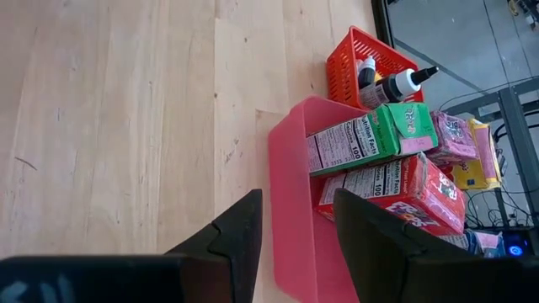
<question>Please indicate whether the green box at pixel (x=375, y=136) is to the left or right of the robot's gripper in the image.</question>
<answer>Right</answer>
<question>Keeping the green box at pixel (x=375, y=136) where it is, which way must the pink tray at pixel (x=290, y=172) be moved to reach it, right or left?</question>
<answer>Right</answer>
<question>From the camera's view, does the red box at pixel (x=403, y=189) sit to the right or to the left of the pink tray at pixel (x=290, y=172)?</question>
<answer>Right</answer>
